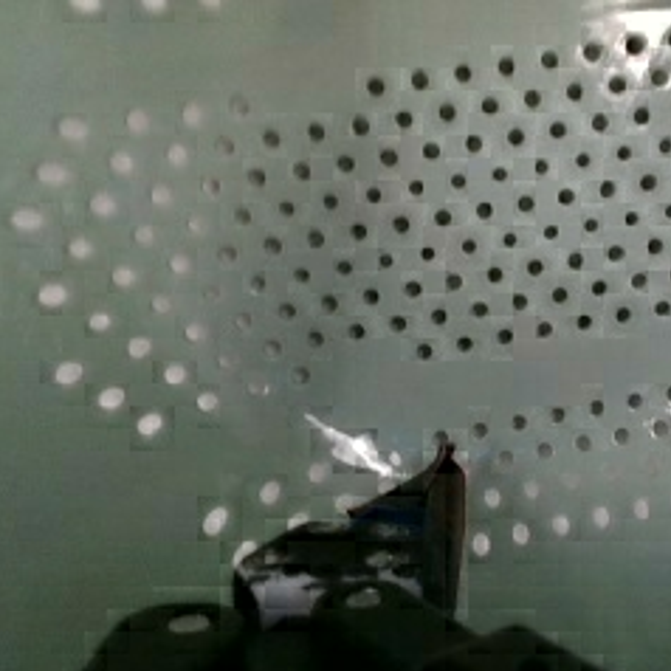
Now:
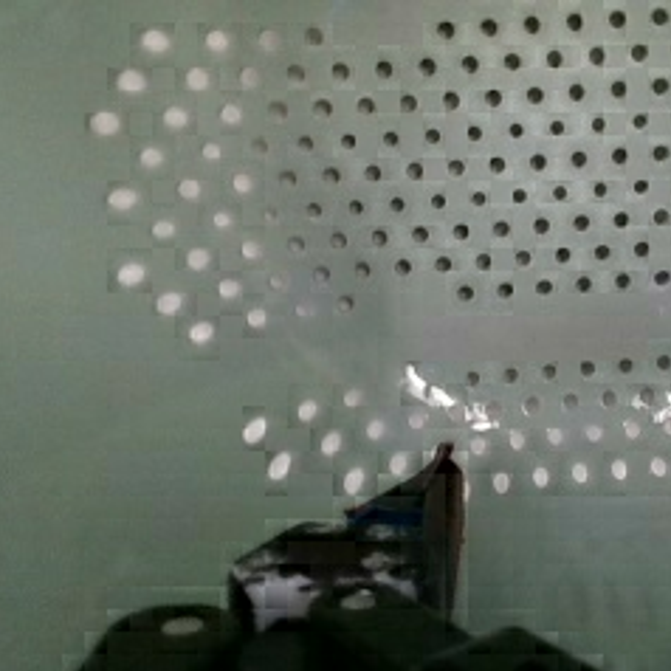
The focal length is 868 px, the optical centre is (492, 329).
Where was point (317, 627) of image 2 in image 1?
on the gripper
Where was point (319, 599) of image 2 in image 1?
on the gripper
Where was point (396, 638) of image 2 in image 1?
on the gripper
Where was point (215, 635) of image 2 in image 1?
on the gripper
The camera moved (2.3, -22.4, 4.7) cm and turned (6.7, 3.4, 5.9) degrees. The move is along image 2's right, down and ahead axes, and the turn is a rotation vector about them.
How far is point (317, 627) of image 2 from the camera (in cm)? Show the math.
Same point in image 1: it moves with the camera, so can't triangulate
Estimated depth ≈ 10.4 cm
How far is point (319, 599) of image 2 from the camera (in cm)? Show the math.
Same point in image 1: it moves with the camera, so can't triangulate
Estimated depth ≈ 10.7 cm
